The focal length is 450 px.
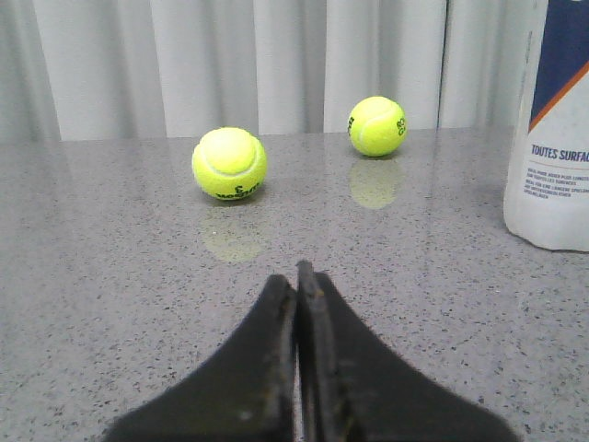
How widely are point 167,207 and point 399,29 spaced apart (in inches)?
16.03

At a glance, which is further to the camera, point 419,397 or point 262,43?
point 262,43

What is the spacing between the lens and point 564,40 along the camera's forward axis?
267 mm

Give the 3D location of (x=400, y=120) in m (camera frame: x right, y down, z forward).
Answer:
(0.120, -0.092, 0.516)

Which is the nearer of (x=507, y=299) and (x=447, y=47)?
(x=507, y=299)

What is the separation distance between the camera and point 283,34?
0.616 m

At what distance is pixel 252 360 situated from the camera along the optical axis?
76mm

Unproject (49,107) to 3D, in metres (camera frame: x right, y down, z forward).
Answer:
(-0.374, -0.142, 0.691)

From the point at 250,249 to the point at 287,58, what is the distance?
0.367 m

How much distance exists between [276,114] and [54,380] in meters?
0.491

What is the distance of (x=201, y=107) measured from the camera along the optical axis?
661mm

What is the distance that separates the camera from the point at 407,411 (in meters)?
0.061

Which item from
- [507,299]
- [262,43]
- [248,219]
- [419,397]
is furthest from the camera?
[262,43]

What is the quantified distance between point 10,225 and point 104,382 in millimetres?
267

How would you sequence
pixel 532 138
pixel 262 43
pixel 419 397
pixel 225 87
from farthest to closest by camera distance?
pixel 225 87 → pixel 262 43 → pixel 532 138 → pixel 419 397

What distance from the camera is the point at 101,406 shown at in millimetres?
214

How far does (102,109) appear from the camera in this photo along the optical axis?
0.666m

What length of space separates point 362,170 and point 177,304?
0.926ft

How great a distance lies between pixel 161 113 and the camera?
26.33 inches

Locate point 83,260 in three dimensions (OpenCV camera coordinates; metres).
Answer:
(-0.163, 0.046, 0.349)

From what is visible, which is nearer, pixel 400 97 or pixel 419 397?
pixel 419 397

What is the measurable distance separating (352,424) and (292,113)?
2.043 ft

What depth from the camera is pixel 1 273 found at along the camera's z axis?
33.7 centimetres
